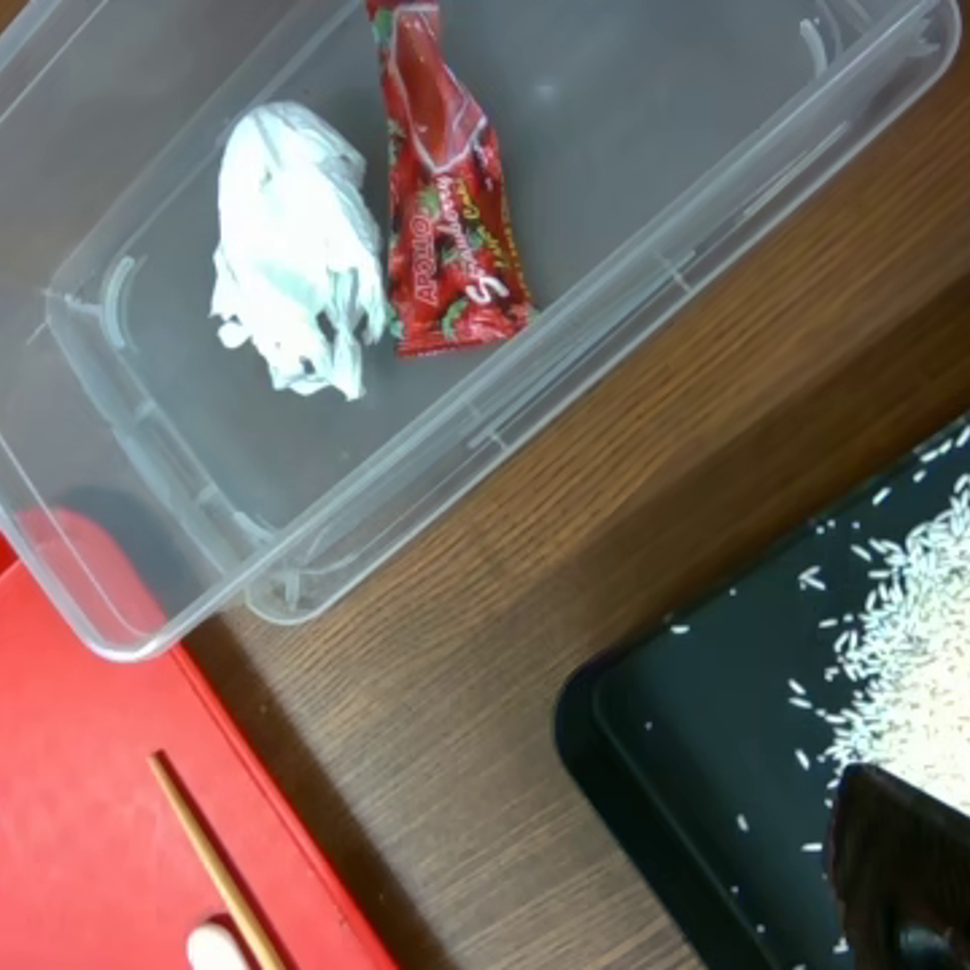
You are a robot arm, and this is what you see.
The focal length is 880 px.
Input: If you average the pixel positions of the red wrapper and the white tissue, is the result to the left or right of the red wrapper?
Output: Left.
Input: The white tissue gets reached by a sideways scan starting at the image centre if the scan goes which way, right or left?
Output: Left.
